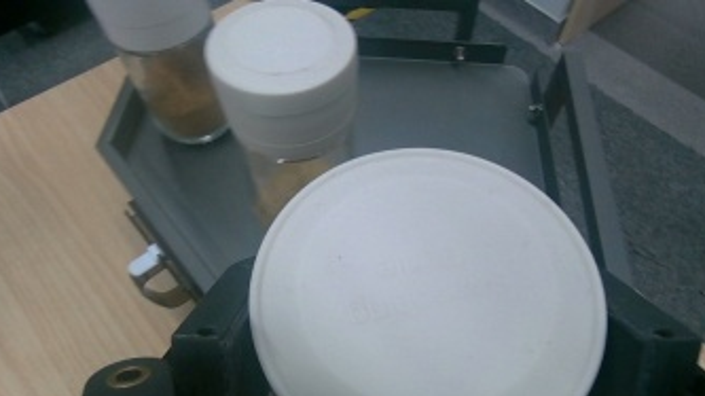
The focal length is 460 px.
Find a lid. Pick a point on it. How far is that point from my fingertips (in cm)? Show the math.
Where the fingertips would meet: at (406, 282), depth ≈ 11.2 cm
Lid: at (428, 312), depth ≈ 8.1 cm
Forward = object depth - fingertip depth = 8.1 - 11.2 = -3.1 cm
Right of the fingertips ≈ 0.2 cm
Down from the fingertips ≈ 0.4 cm
Total distance = √(forward² + right² + down²) = √((-3.1)² + 0.2² + 0.4²) = 3.1 cm
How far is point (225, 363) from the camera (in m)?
0.072
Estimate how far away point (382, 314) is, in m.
0.081
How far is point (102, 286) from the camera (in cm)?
38.8
